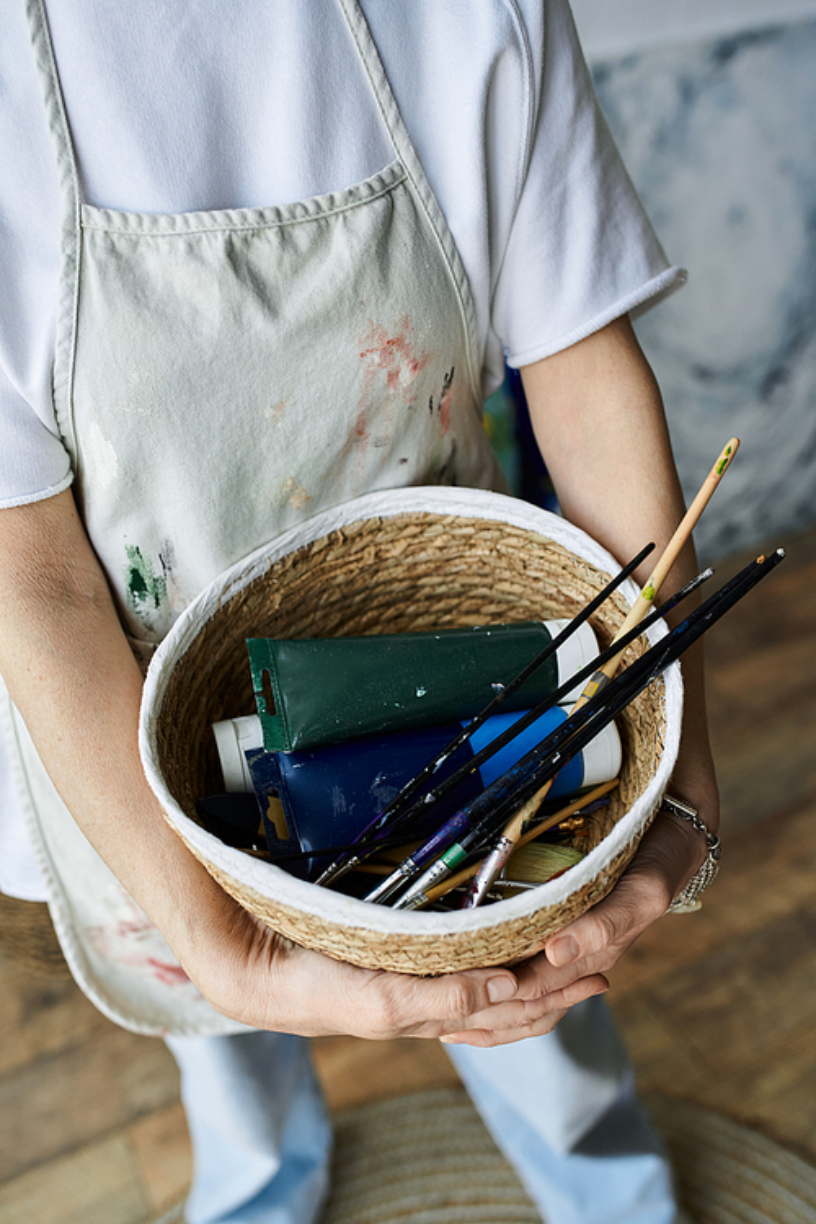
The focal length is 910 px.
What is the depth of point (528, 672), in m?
0.446
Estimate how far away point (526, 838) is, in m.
0.468
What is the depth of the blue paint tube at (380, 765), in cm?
46.4
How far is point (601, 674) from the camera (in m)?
0.439
